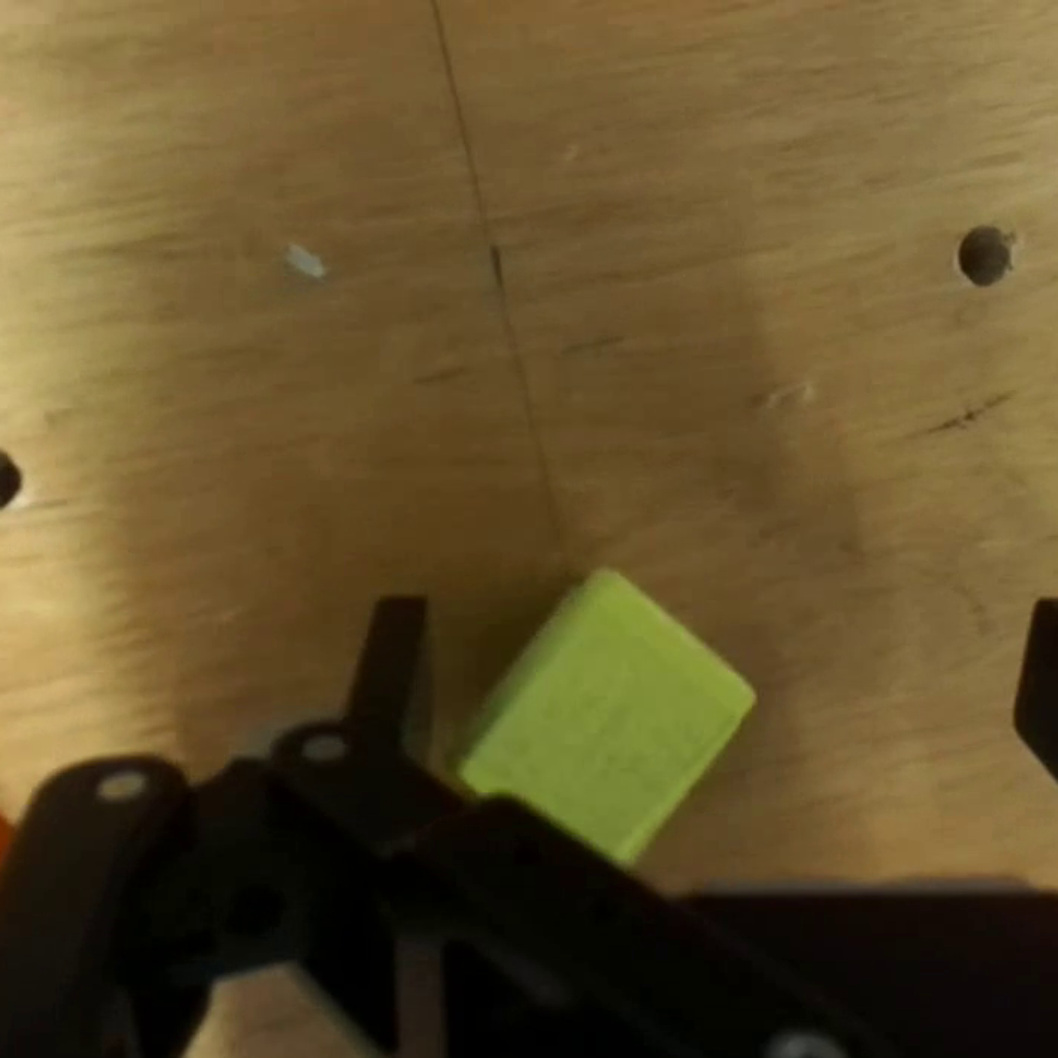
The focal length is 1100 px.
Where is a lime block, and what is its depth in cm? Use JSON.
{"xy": [613, 715], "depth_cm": 14.4}
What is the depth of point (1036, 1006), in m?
0.083
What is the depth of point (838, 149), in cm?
17.5
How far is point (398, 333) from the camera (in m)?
0.166
